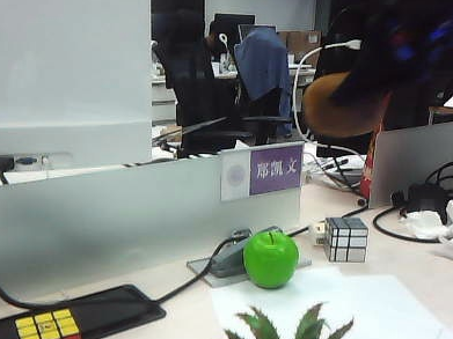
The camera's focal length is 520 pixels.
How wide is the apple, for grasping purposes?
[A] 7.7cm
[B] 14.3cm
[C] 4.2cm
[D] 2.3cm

[A] 7.7cm

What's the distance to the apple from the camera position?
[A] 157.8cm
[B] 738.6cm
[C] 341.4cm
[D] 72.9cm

[D] 72.9cm

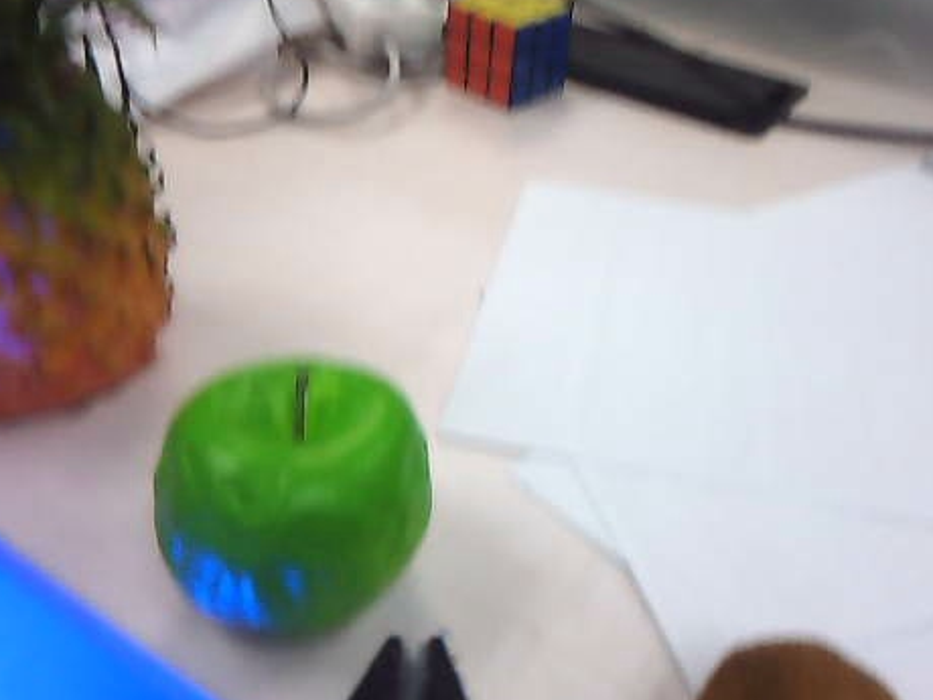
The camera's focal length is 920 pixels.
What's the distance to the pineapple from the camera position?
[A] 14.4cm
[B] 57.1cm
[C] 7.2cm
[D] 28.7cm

[D] 28.7cm

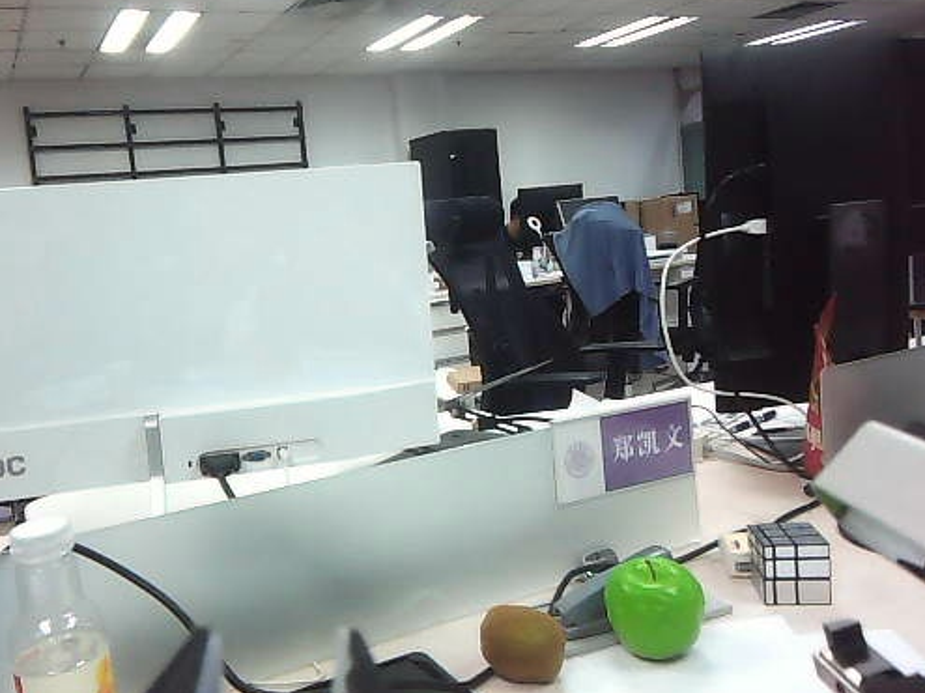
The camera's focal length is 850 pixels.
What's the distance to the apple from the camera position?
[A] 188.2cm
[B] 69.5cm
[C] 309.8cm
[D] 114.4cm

[B] 69.5cm

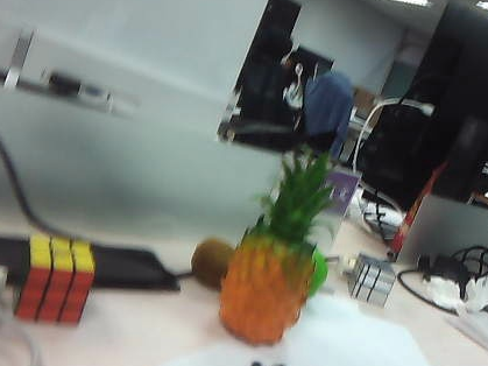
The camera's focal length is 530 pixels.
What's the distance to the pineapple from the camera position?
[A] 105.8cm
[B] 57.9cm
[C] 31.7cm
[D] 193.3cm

[B] 57.9cm

